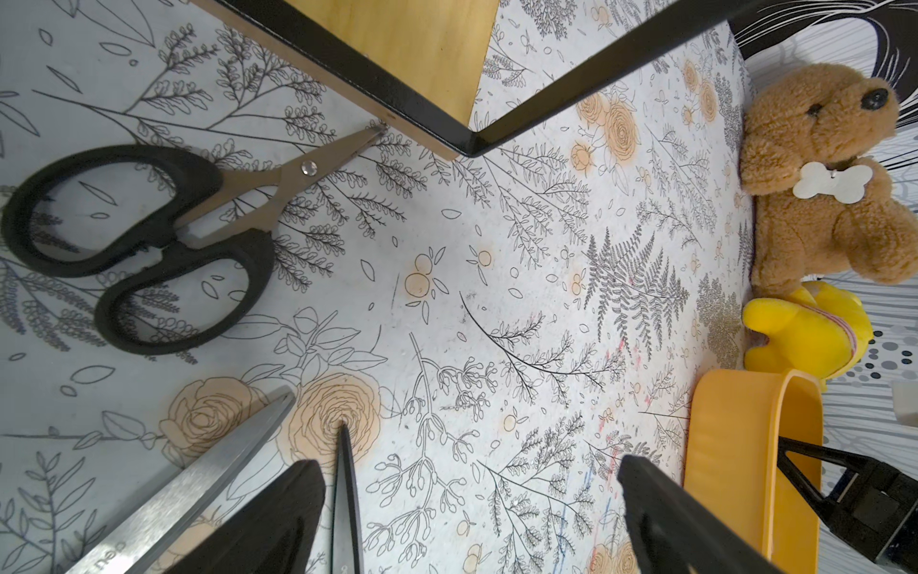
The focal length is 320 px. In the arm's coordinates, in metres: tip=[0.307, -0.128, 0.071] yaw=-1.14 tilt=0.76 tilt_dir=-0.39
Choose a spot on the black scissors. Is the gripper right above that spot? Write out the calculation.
Black scissors: pixel (208, 186)
Where the gripper would land: (386, 411)
Error right in the picture ~ -0.064 m
Error up in the picture ~ 0.082 m
Picture right, in the arm's axes = (cos(yaw), sin(yaw)) = (cos(-1.14), sin(-1.14)) = (0.418, -0.909)
Picture up, in the arm's axes = (-sin(yaw), cos(yaw)) = (0.909, 0.418)
Move = error right * picture right + error up * picture up = -0.064 * (0.418, -0.909) + 0.082 * (0.909, 0.418) = (0.048, 0.092) m
Target = tip + move = (0.307, -0.128) + (0.048, 0.092) = (0.355, -0.036) m
Distance to move = sqrt(0.048**2 + 0.092**2) = 0.104 m
Lined up (within 0.02 m)? 0.104 >= 0.02, so no
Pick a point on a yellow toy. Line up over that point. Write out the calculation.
Yellow toy: pixel (817, 327)
Where the gripper would land: (386, 411)
Error right in the picture ~ 0.442 m
Error up in the picture ~ 0.017 m
Picture right, in the arm's axes = (cos(yaw), sin(yaw)) = (cos(-1.14), sin(-1.14)) = (0.418, -0.909)
Picture up, in the arm's axes = (-sin(yaw), cos(yaw)) = (0.909, 0.418)
Move = error right * picture right + error up * picture up = 0.442 * (0.418, -0.909) + 0.017 * (0.909, 0.418) = (0.200, -0.395) m
Target = tip + move = (0.307, -0.128) + (0.200, -0.395) = (0.507, -0.523) m
Distance to move = sqrt(0.200**2 + (-0.395)**2) = 0.443 m
Lined up before moving (within 0.02 m)? 0.443 >= 0.02, so no
